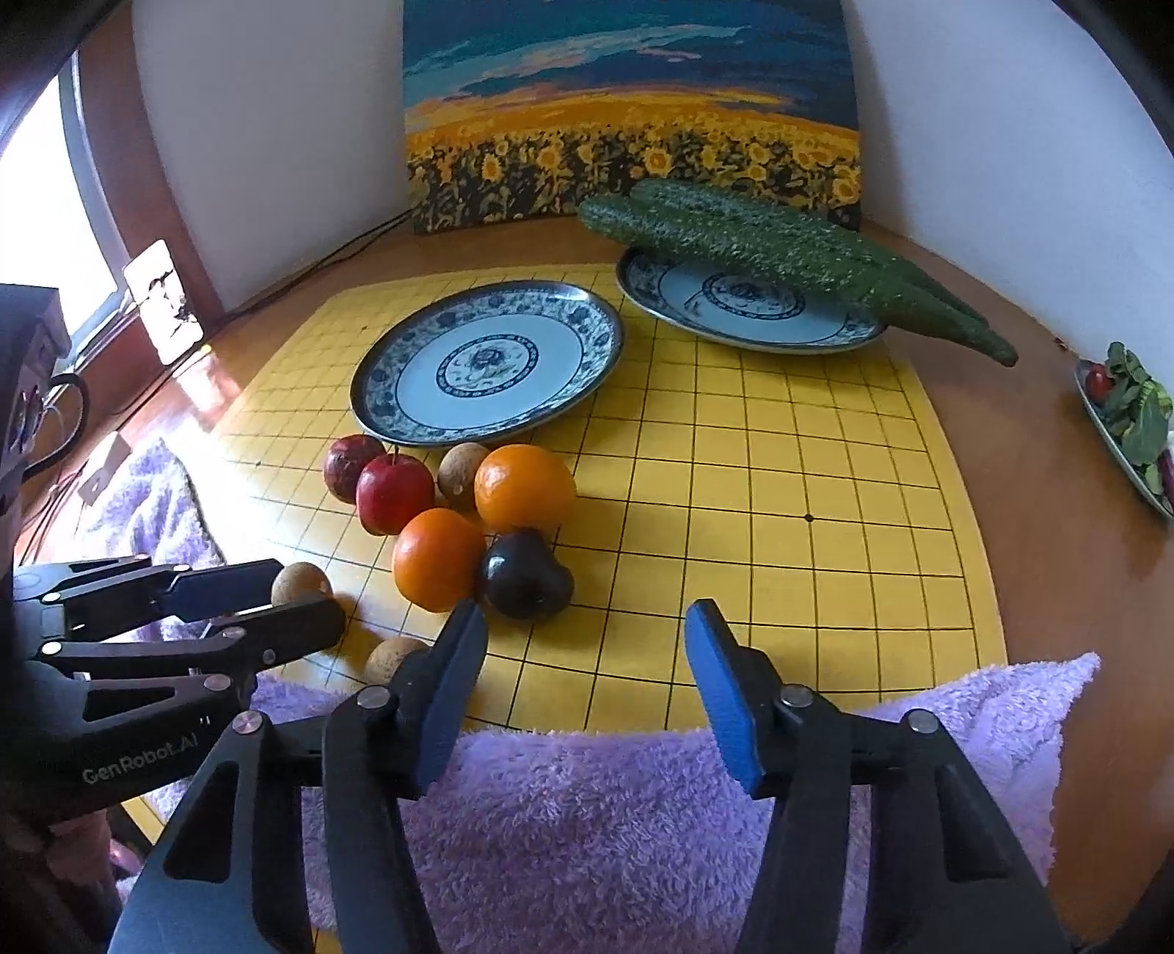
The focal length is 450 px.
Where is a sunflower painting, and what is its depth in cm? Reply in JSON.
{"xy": [632, 147], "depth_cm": 35.2}
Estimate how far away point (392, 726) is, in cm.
6.7
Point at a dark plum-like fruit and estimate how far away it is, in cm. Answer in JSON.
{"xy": [525, 577], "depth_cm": 13.1}
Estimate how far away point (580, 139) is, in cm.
35.2
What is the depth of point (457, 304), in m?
0.265
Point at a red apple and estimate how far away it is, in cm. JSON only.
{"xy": [395, 494], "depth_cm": 15.1}
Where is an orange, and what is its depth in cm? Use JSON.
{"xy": [439, 560], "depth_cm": 13.4}
